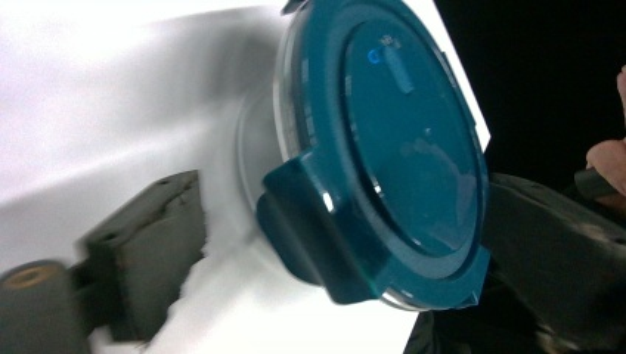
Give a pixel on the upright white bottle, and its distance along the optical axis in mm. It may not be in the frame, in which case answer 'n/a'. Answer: n/a
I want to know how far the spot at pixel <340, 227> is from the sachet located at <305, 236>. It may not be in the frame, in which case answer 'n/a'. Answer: n/a
Which is nearer in depth, the spot at pixel <464, 239> or the spot at pixel <328, 118>? Answer: the spot at pixel <328, 118>
Point to the container, then give the depth in mm. It may not be in the frame, in which case answer 'n/a'. Answer: <380, 148>, 99 millimeters
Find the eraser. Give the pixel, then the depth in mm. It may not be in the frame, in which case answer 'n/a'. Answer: n/a
